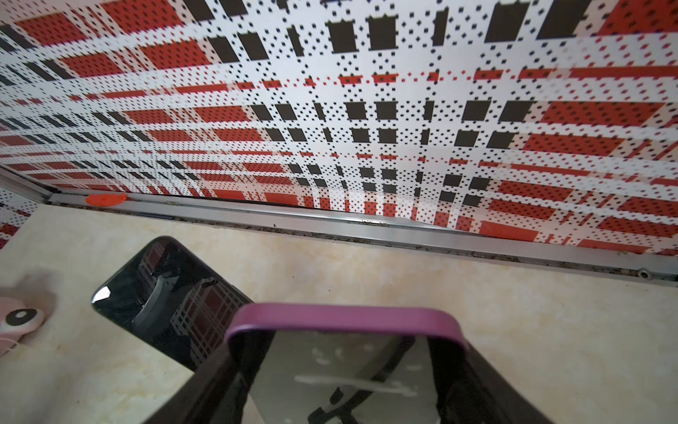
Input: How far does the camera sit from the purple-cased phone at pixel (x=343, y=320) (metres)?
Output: 0.064
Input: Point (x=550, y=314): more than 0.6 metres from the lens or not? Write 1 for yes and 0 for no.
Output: 0
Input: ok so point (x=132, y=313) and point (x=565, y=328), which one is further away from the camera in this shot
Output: point (x=565, y=328)
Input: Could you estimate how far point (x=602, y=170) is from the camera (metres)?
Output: 0.227
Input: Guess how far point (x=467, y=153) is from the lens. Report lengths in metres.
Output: 0.256
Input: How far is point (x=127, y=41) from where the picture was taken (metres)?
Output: 0.221
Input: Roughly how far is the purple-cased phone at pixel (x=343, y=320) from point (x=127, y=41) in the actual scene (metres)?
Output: 0.309
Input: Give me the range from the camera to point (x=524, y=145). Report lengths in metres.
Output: 0.229
